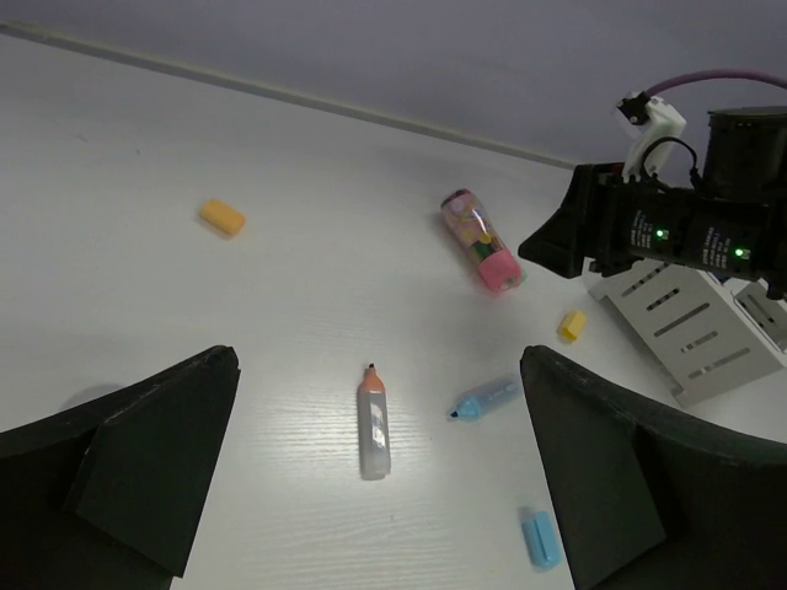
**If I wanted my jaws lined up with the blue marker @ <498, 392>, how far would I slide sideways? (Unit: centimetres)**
11.0 centimeters right.

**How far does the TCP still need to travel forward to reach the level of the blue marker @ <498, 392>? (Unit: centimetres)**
Close to 15.4 centimeters.

